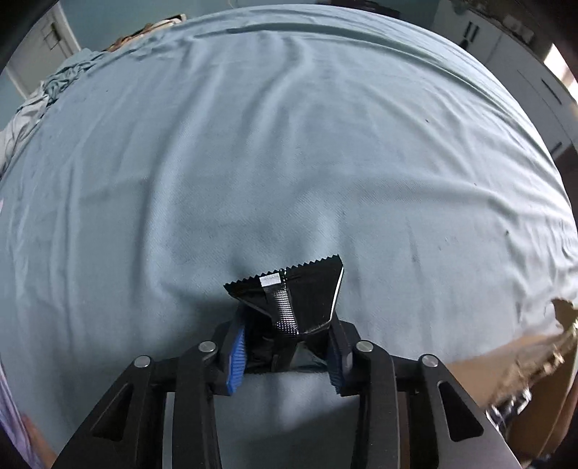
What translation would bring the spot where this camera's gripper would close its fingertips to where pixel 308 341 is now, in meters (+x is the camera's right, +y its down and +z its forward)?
(0.009, 0.005, -0.044)

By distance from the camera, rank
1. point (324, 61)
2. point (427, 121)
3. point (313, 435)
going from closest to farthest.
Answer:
point (313, 435) → point (427, 121) → point (324, 61)

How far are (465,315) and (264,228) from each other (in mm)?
152

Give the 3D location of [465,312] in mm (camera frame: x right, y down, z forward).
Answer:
(126, 47, 115)

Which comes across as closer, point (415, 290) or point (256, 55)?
point (415, 290)

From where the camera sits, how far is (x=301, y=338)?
85mm

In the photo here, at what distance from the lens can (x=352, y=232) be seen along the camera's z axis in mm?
130

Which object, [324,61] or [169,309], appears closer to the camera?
[169,309]

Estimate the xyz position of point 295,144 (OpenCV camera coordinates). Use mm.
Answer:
(6, -73, 149)

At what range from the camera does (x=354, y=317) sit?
0.116m

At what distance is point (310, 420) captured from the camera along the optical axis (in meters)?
0.099

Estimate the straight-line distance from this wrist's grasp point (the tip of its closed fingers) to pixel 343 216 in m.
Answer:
0.063

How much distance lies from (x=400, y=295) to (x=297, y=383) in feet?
0.258

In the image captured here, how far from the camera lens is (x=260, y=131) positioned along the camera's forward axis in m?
0.152

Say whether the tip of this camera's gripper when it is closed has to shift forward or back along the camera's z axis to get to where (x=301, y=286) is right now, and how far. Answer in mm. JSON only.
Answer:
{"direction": "back", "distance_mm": 40}

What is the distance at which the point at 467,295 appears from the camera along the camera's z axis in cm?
11.8

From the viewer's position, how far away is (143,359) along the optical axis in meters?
0.065

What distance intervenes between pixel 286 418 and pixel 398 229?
0.135 metres

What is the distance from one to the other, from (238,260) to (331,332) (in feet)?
0.217

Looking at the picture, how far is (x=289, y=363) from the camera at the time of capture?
96mm

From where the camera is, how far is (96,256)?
0.124 m

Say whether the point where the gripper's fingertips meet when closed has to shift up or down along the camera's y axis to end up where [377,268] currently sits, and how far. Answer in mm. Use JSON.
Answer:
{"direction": "up", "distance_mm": 22}

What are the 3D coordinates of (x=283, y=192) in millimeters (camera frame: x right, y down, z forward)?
(-2, -34, 137)

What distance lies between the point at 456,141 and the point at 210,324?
264 millimetres

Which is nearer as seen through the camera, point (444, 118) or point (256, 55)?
point (444, 118)

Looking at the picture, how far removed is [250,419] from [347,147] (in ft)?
0.625

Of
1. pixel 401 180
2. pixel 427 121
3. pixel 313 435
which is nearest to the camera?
pixel 313 435
